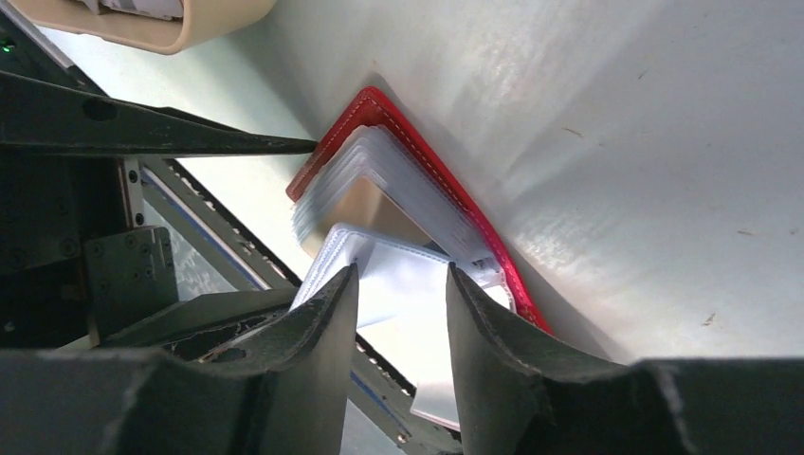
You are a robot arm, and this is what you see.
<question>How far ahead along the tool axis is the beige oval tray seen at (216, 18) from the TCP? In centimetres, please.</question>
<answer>4.8 centimetres.</answer>
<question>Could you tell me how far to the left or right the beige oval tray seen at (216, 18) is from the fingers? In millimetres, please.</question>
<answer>Left by 57 millimetres.</answer>
